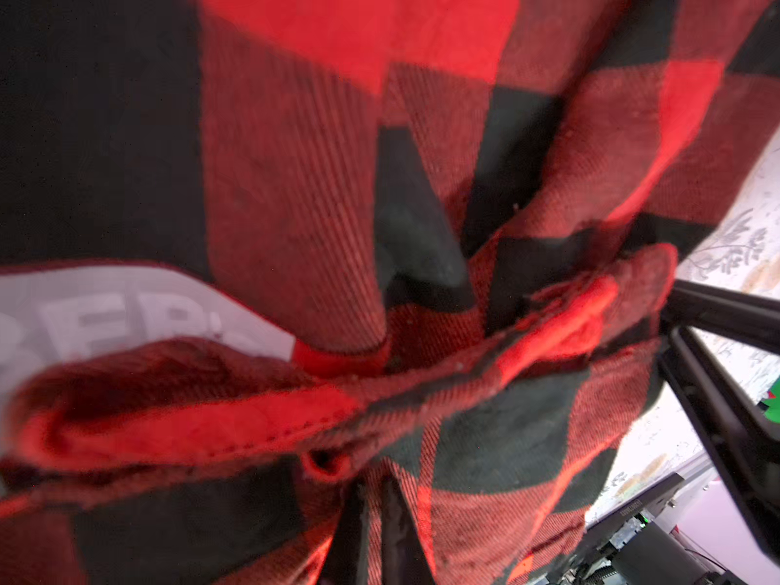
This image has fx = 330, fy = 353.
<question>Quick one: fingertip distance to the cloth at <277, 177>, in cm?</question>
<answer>8 centimeters</answer>
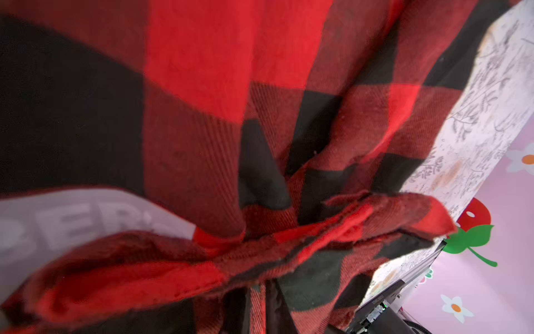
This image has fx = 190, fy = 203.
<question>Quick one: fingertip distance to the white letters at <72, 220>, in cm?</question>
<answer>8 centimeters</answer>
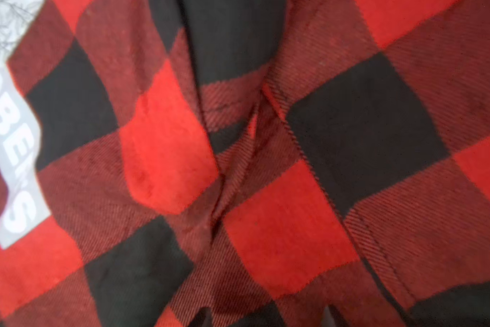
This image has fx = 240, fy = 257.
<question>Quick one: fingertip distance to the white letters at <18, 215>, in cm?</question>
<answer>12 centimeters</answer>
